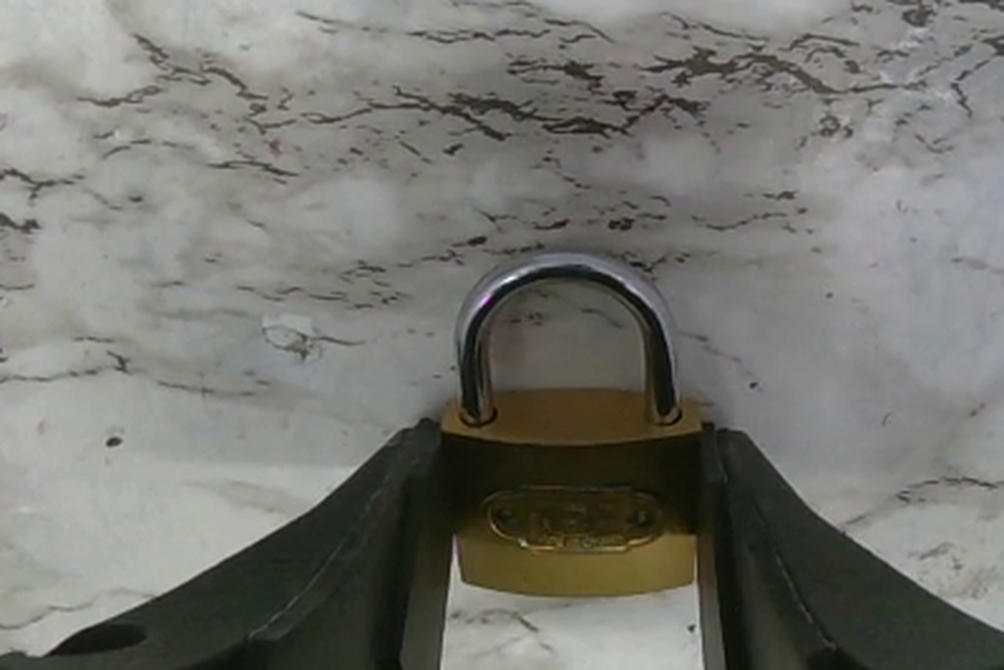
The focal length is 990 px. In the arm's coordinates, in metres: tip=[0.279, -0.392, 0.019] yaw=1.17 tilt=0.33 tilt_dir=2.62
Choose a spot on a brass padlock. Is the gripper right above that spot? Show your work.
Brass padlock: at (574, 484)
Going straight down, the gripper lands at: (575, 452)
Offset right in the image: about 0.000 m
Offset up in the image: about 0.001 m
Image right, in the arm's axes = (cos(yaw), sin(yaw)) = (cos(1.17), sin(1.17)) = (0.390, 0.921)
Image up, in the arm's axes = (-sin(yaw), cos(yaw)) = (-0.921, 0.390)
Move = offset right * image right + offset up * image up = 0.000 * (0.390, 0.921) + 0.001 * (-0.921, 0.390) = (-0.001, 0.000) m
Goal = tip + move = (0.279, -0.392) + (-0.001, 0.000) = (0.278, -0.392) m
Length of the move = sqrt((-0.001)^2 + 0.000^2) = 0.001 m
Lined up (within 0.02 m)? 0.001 < 0.02, so yes
